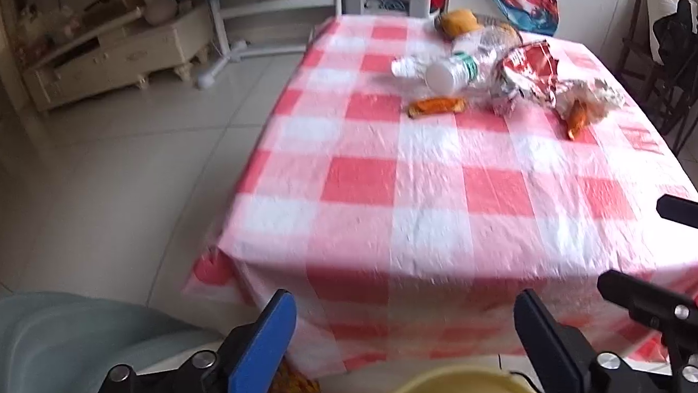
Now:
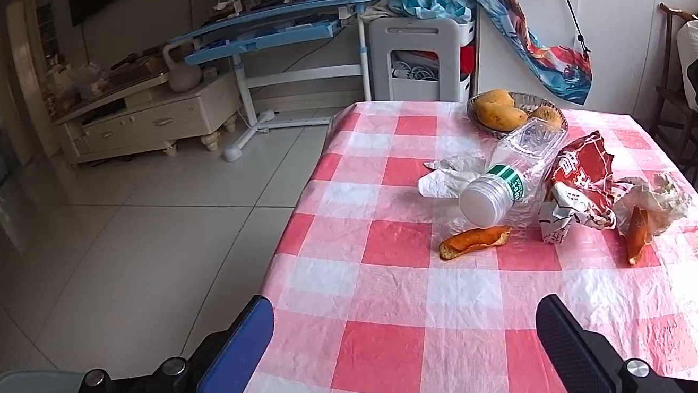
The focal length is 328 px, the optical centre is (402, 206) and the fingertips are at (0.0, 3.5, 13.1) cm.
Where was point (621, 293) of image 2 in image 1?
[561, 156]
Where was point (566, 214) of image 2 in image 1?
[512, 88]
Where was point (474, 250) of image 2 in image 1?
[436, 113]
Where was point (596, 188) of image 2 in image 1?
[541, 80]
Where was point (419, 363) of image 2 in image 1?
[393, 183]
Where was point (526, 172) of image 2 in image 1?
[481, 61]
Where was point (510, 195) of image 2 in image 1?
[466, 72]
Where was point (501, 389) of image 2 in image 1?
[461, 204]
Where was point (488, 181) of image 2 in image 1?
[449, 59]
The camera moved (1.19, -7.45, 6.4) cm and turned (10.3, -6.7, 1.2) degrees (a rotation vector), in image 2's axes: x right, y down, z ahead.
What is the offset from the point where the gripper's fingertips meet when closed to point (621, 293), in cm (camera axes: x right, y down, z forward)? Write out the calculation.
In image 1: (561, 156)
Lens distortion: too large to triangulate
Depth by eye ≈ 22.2 cm
Right of the camera ≈ 18.3 cm
Down from the camera ≈ 7.3 cm
Offset = (right, down, depth) - fingertips = (18.3, 7.3, 22.2) - (0.0, 3.5, 13.1) = (18.3, 3.8, 9.1) cm
If I closed now, would that point be between the fingertips? no
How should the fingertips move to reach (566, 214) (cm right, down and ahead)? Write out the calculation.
In image 1: (512, 88)
Lens distortion: too large to triangulate
Depth by eye ≈ 24.6 cm
Right of the camera ≈ 13.5 cm
Down from the camera ≈ 0.7 cm
Offset = (right, down, depth) - fingertips = (13.5, 0.7, 24.6) - (0.0, 3.5, 13.1) = (13.5, -2.8, 11.5) cm
If I closed now, would that point be between the fingertips? no
